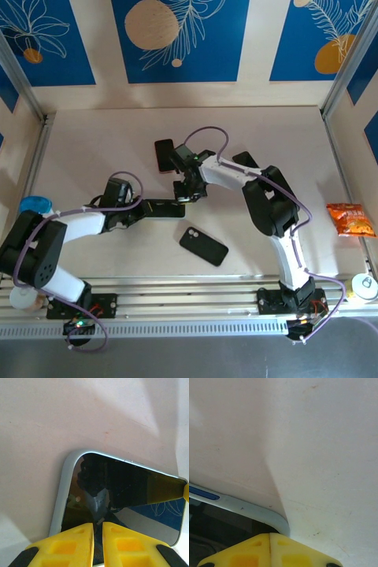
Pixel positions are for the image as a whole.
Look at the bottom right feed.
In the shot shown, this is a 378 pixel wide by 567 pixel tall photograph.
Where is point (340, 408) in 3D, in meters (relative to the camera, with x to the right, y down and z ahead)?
(0.022, -0.024, 0.072)

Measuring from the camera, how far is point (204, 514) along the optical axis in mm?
92

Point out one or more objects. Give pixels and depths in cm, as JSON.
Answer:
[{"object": "blue side button", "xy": [200, 493], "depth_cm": 9.1}]

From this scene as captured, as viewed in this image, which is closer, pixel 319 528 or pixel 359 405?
pixel 359 405

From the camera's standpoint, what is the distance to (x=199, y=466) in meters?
0.091

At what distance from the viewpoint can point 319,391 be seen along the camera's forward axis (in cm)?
7.1

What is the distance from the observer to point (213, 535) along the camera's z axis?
0.096 meters

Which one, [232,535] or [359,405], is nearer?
[359,405]

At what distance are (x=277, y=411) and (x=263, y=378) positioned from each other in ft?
0.045

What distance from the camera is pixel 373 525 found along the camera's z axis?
8.5cm

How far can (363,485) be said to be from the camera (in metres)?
0.080

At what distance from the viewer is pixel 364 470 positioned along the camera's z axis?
0.078m

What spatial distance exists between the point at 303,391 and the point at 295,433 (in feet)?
0.053

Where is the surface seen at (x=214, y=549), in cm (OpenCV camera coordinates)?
(-3.9, 4.4, 9.9)

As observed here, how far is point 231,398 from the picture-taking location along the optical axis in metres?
0.077

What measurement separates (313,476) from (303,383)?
3.8cm

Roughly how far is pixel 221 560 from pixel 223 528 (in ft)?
0.101
